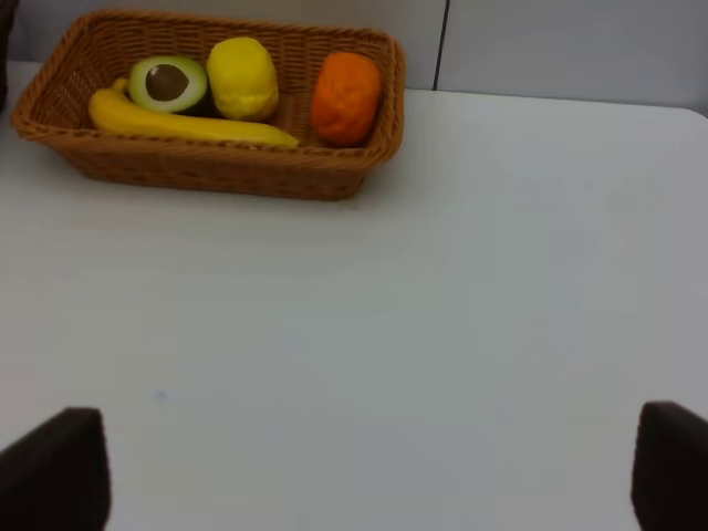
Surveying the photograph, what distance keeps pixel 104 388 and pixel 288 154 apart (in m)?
0.205

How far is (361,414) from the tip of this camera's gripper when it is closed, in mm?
309

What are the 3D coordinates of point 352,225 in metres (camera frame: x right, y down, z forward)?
(-0.001, -0.036, 0.542)

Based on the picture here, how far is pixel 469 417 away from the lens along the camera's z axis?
1.392 ft

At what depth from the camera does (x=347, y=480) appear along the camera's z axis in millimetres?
392

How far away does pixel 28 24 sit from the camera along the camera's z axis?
2.120ft

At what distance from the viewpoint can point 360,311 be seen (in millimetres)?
480

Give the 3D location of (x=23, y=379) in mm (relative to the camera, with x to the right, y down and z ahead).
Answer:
(-211, 71, 430)

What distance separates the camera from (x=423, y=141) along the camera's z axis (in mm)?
624

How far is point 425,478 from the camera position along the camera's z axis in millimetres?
395

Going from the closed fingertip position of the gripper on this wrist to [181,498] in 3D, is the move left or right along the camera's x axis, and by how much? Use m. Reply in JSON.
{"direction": "left", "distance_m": 0.102}

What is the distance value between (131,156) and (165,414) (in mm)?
206

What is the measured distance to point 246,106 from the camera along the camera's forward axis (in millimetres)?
557

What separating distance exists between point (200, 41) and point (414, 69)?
206 millimetres

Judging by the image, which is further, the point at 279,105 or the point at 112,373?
the point at 279,105

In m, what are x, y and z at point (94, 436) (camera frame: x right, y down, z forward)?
(-0.044, 0.028, 0.114)

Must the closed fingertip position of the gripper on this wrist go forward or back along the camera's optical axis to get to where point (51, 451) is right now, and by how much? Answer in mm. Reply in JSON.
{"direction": "back", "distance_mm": 20}

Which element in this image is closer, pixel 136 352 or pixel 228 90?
pixel 136 352

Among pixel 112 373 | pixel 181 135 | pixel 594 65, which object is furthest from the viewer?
pixel 594 65

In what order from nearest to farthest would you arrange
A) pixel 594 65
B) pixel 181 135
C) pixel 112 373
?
pixel 112 373 < pixel 181 135 < pixel 594 65

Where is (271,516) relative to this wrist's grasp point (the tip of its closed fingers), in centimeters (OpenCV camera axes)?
(-5.1, 10.8, 25.7)

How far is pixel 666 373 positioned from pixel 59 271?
0.435m

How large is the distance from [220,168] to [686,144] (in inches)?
17.18

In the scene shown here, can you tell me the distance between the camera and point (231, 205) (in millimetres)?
552

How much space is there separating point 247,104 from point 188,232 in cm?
11.9

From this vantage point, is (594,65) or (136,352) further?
(594,65)

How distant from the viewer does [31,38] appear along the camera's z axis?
25.81 inches
